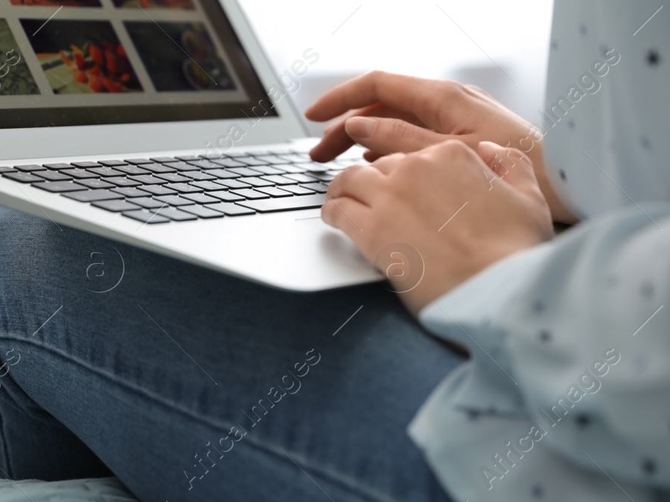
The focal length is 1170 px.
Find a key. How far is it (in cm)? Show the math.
Pixel: (286, 203)
Edge pixels: (242, 203), (324, 200)
Span in the image = √((324 − 242)² + (203 − 200)²) = 82 px
Physical span ≈ 4.1 cm
Distance = focal length × physical span / span in the image = 1170 × 4.1 / 82 = 58.5 cm
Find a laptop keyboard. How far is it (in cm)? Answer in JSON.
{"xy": [186, 183], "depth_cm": 60.6}
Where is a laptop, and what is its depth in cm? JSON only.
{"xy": [54, 32], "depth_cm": 72.2}
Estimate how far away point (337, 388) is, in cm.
47.0
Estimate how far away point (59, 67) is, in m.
0.714
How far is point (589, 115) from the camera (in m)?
0.447
